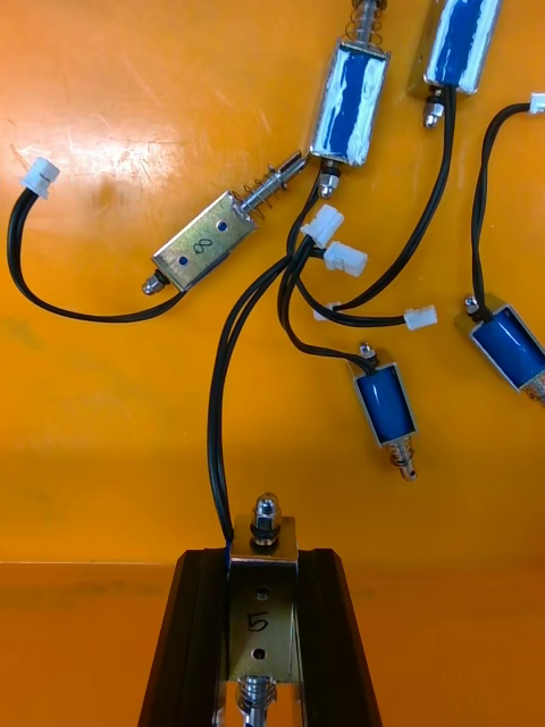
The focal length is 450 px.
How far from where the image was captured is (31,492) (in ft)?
0.56

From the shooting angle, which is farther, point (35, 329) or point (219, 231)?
point (35, 329)

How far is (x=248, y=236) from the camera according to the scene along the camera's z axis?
12.9 cm

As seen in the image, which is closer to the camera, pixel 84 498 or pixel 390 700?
pixel 390 700

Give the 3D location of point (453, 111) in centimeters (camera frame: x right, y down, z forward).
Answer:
(5.2, -6.5, 12.0)

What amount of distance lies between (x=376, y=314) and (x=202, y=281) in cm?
6.0

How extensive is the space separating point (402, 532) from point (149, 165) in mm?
166

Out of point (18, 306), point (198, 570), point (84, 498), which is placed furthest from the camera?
point (84, 498)

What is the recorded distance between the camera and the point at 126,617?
16.3 cm

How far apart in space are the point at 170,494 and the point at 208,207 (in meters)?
0.11

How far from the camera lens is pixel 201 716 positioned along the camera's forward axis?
0.06 meters

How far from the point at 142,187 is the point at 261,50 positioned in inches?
2.07

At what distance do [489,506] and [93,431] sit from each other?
0.520ft

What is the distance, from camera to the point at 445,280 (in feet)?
0.49

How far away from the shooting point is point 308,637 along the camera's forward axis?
7.8 centimetres

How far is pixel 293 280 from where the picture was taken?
139 millimetres

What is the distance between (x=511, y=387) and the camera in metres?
0.16

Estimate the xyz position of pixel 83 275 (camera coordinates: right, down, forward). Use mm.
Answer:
(-58, -25, 145)

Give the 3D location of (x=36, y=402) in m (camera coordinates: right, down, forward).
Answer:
(-0.081, 0.018, 0.159)

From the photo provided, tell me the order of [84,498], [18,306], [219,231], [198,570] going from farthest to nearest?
[84,498] → [18,306] → [219,231] → [198,570]

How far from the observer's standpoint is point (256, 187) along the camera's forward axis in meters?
0.13

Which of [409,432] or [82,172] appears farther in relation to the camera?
[409,432]

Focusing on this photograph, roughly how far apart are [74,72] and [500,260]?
0.14 meters
